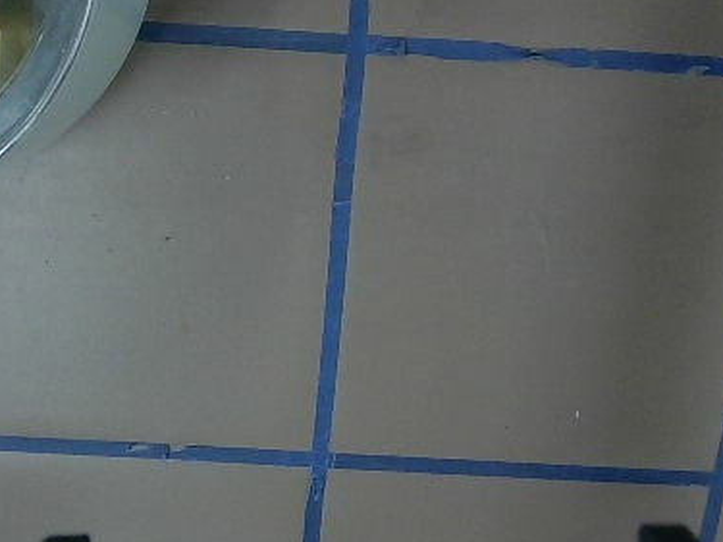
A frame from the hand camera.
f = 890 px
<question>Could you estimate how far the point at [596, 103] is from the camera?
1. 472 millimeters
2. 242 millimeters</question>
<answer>1. 472 millimeters</answer>
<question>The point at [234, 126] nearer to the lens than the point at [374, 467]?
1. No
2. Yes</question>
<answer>2. Yes</answer>
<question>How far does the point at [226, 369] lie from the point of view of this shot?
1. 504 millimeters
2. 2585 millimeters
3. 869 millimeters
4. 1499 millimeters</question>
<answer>1. 504 millimeters</answer>
